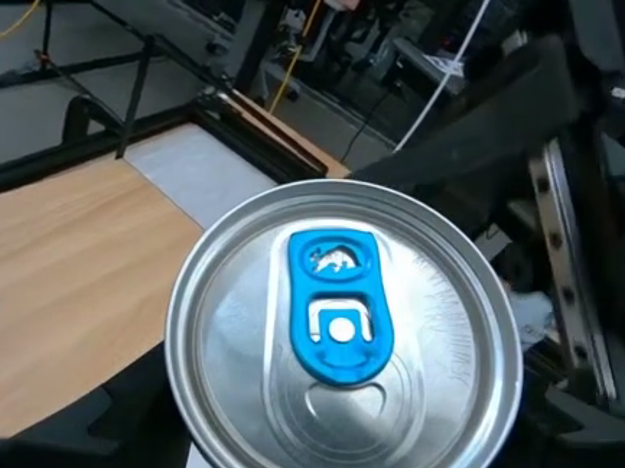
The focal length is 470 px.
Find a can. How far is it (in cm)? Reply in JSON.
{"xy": [342, 345], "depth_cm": 7.3}
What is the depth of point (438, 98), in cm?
95.7
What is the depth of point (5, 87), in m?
2.013
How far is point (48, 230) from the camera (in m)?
0.380
